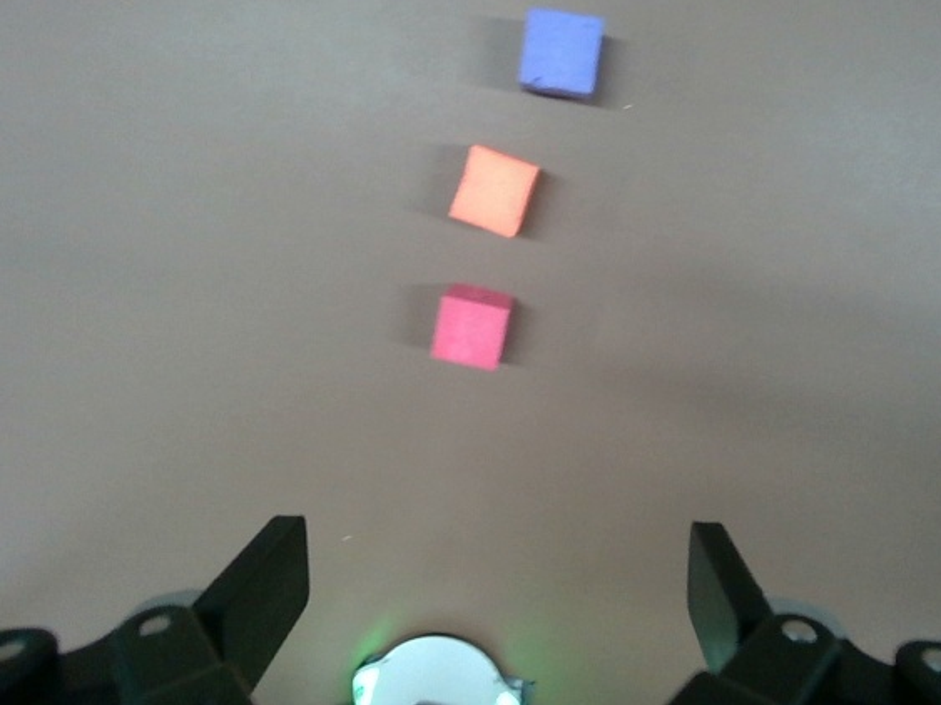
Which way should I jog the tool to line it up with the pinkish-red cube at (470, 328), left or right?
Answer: Left
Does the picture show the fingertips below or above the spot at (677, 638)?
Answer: Above
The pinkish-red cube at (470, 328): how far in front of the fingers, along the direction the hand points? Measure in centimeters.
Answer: 42.1 centimeters
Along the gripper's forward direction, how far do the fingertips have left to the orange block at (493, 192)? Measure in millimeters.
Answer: 402 millimeters
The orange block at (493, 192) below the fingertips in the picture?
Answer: No
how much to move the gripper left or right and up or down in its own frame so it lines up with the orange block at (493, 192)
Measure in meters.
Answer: 0.030 meters to the left, 0.130 meters up
